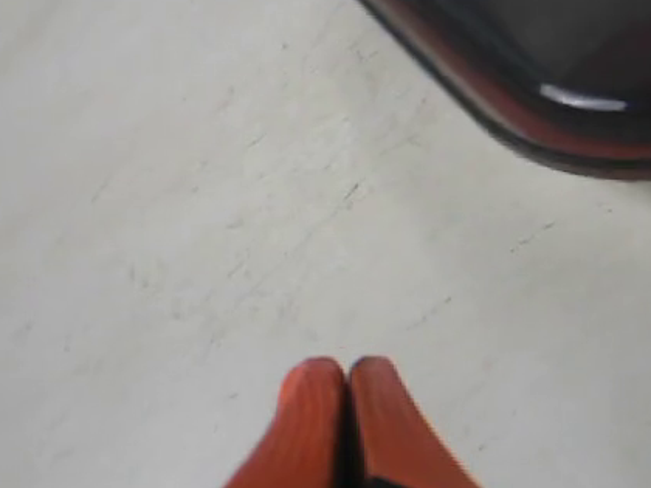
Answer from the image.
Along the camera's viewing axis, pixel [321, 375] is 10.8 centimetres out.
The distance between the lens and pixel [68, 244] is 32.1 centimetres.
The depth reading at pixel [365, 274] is 24.3 centimetres.
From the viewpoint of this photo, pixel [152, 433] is 26.1 centimetres away.
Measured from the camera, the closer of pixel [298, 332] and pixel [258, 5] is pixel [298, 332].
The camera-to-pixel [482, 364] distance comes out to 21.2 centimetres.
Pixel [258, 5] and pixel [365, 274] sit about 14.2 centimetres from each other.
